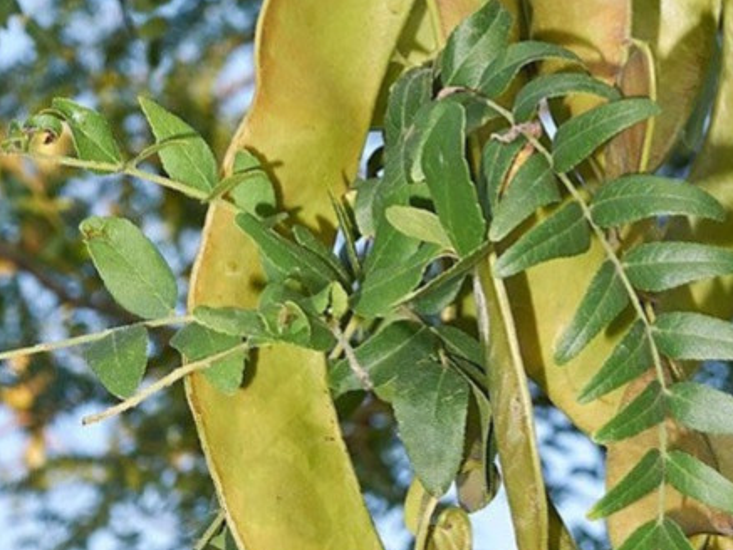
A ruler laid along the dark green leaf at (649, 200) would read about 2.6 centimeters.
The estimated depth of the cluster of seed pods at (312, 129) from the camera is 72.6 centimeters.
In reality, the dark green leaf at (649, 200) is 0.9 centimeters wide.
